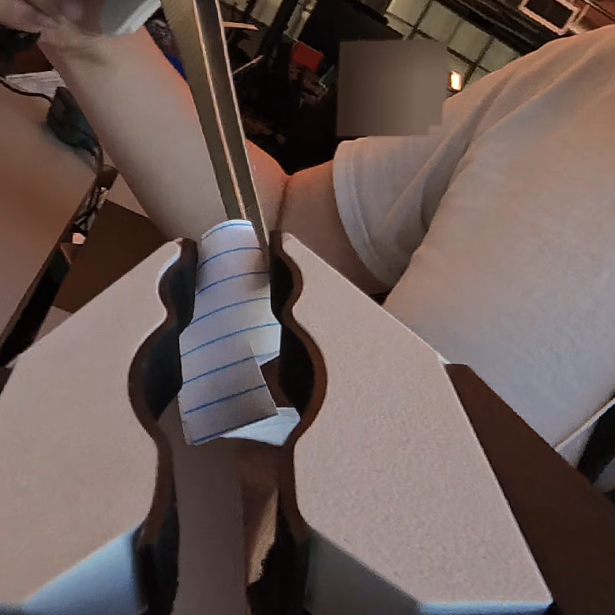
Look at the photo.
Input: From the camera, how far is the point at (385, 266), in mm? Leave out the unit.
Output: 422
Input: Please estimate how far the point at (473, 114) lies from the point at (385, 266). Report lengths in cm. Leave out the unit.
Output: 10.5
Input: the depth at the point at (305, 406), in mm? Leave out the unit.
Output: 103
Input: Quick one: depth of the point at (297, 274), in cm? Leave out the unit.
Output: 11.8
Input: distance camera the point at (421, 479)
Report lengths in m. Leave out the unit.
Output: 0.079
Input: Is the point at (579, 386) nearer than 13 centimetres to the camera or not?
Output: No.
